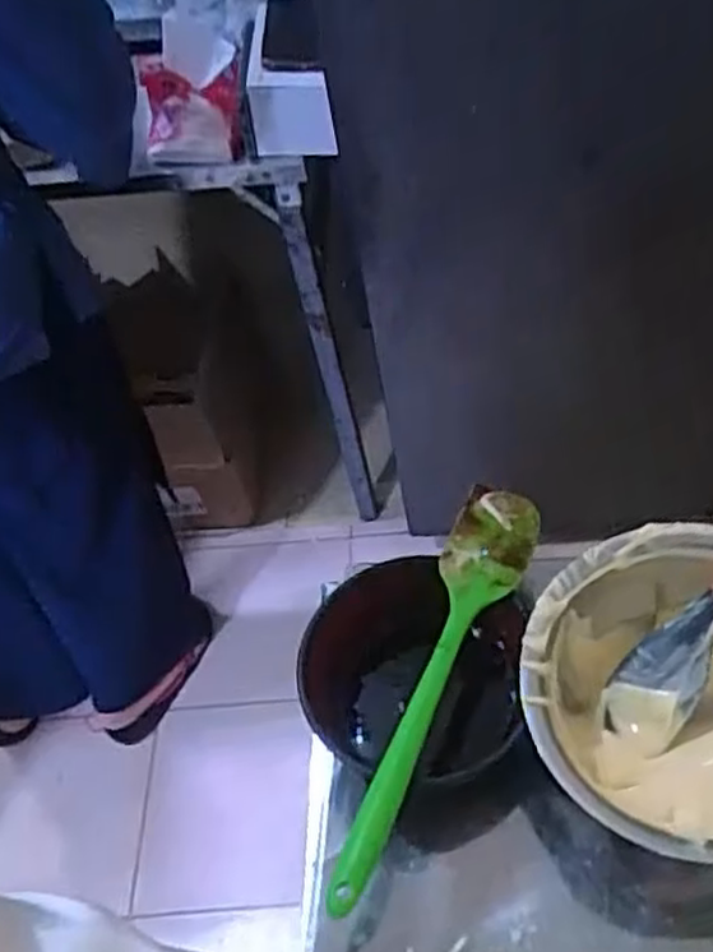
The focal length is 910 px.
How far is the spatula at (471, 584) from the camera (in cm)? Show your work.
Endpoints: (514, 493), (327, 915)
True size: about 26.9 cm
Apparent size = sqrt((514 - 327)^2 + (915 - 493)^2) = 462 px
Distance = focal length * true size / apparent size = 910 * 26.9 / 462 = 53.0 cm
